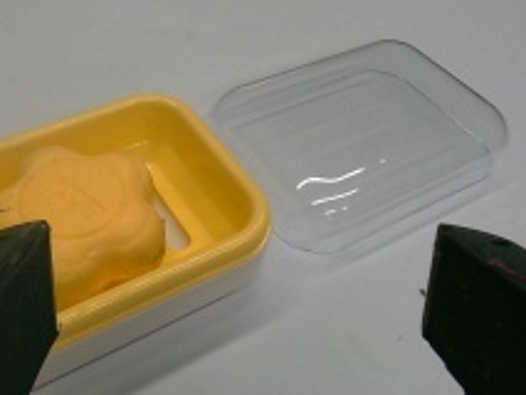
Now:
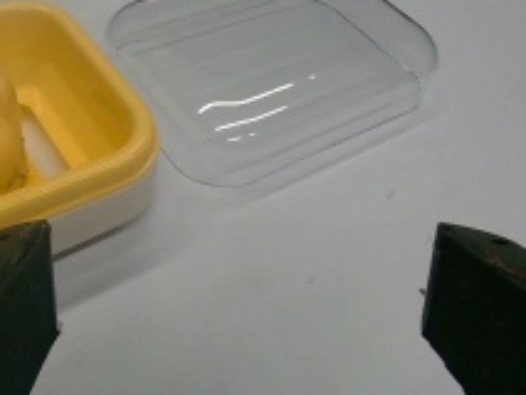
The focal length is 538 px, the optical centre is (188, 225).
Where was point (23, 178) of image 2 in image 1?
[163, 253]
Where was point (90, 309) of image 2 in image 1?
[212, 361]
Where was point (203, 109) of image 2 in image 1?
[301, 185]
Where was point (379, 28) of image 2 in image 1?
[451, 99]
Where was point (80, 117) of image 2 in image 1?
[196, 193]
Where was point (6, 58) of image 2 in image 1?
[132, 141]
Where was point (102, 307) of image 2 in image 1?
[222, 359]
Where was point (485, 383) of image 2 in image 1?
on the gripper
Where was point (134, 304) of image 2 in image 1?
[249, 358]
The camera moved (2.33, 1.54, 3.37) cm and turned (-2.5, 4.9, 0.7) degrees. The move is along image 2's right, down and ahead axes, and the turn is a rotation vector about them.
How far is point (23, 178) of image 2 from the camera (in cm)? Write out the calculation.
In image 1: (163, 253)
Lens distortion: small
With the camera's turn undone = (163, 253) rotated by (2.5, -4.9, -0.7) degrees = (117, 230)
Shift in x = 117 − 23 = 94 px
Pixels from centre = 117 − 188 = -71 px
Depth = (focal length × move right − pixels from centre × move ahead) / shift = (538 × 2.33 − (-71) × 3.37) / 94 = (1253.54 − (-239.27)) / 94 = 1492.81 / 94 = 15.9 cm
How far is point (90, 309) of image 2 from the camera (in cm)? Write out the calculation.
In image 1: (212, 361)
Lens distortion: small
With the camera's turn undone = (212, 361) rotated by (2.5, -4.9, -0.7) degrees = (167, 336)
Shift in x = 167 − 90 = 77 px
Pixels from centre = 167 − 188 = -21 px
Depth = (focal length × move right − pixels from centre × move ahead) / shift = (538 × 2.33 − (-21) × 3.37) / 77 = (1253.54 − (-70.77)) / 77 = 1324.31 / 77 = 17.2 cm
